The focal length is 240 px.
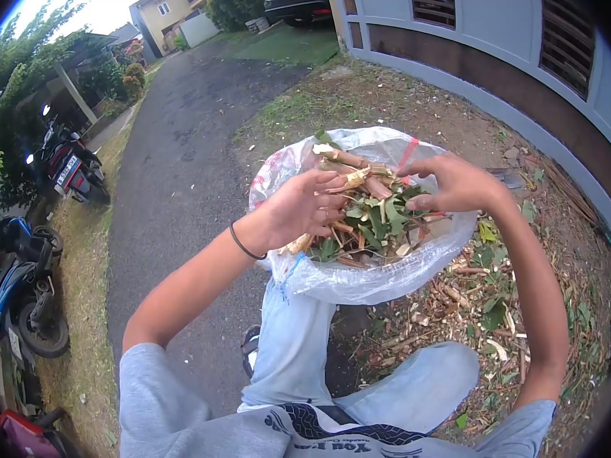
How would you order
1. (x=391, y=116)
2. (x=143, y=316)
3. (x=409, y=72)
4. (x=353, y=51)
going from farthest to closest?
(x=353, y=51)
(x=409, y=72)
(x=391, y=116)
(x=143, y=316)

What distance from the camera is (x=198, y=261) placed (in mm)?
268

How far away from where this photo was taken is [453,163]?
238mm

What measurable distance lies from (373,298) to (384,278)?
0.038 metres

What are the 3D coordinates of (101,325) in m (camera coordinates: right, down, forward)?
(-1.240, 0.589, 0.934)

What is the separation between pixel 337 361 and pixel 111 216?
1952mm

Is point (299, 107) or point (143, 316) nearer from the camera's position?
point (143, 316)

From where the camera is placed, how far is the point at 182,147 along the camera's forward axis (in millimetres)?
1612

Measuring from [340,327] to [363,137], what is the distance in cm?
63.2

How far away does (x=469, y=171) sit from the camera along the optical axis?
220mm

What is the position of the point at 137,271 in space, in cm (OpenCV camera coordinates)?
(-93.3, 23.5, 104.7)

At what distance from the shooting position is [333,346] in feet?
2.411

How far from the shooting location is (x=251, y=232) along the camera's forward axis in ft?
0.899

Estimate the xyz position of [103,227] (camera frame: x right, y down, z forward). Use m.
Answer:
(-1.663, -0.018, 1.410)

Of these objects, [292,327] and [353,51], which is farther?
[353,51]

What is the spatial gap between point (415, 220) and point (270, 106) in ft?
5.184

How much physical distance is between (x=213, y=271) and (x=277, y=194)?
12.2cm

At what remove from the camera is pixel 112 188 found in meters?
1.707

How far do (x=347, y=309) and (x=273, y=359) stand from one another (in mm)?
423

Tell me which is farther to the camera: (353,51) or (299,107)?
(353,51)

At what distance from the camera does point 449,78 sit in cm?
119.5

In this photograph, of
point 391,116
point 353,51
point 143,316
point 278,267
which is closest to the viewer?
point 143,316

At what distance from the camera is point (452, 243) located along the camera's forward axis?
0.911 feet
